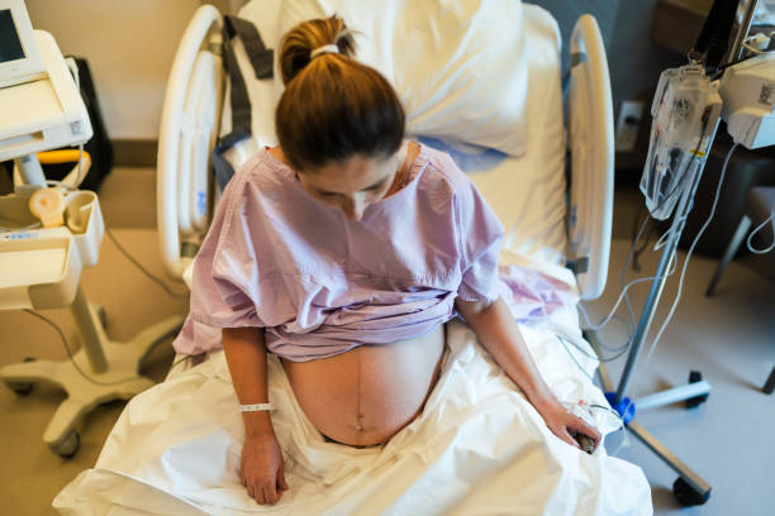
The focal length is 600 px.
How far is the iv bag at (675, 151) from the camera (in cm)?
123.1
